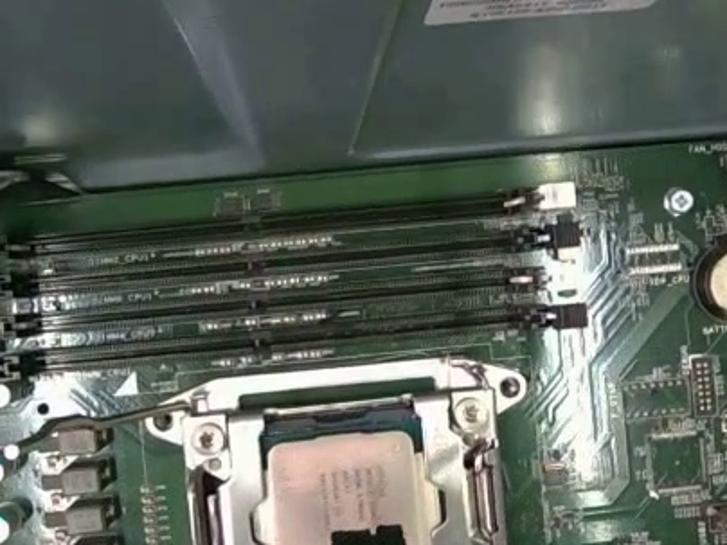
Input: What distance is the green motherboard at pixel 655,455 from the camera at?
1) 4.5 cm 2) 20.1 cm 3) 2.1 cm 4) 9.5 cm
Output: 2)
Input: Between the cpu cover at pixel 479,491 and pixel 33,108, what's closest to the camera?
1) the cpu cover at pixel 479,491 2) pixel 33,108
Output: 2)
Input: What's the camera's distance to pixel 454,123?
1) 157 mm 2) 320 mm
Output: 1)
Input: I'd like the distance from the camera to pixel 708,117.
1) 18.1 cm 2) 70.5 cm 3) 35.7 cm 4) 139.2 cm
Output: 1)
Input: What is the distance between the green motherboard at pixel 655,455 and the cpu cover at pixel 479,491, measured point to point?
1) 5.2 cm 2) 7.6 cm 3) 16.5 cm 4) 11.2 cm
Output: 1)
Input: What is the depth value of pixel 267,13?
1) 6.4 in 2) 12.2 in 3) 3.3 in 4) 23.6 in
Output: 3)
